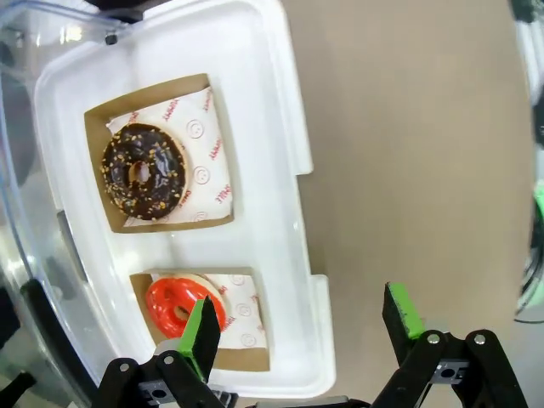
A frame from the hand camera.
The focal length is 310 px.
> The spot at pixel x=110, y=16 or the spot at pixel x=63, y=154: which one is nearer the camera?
The spot at pixel x=110, y=16
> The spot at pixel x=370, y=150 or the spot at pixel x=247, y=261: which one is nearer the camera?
The spot at pixel x=370, y=150
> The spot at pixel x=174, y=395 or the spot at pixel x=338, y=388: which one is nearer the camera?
The spot at pixel x=174, y=395
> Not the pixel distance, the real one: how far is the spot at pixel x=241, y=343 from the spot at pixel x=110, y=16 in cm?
36.2 centimetres
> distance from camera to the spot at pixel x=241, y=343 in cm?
33.6 centimetres
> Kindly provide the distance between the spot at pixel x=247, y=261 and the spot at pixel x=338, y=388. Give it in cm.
22.3 centimetres
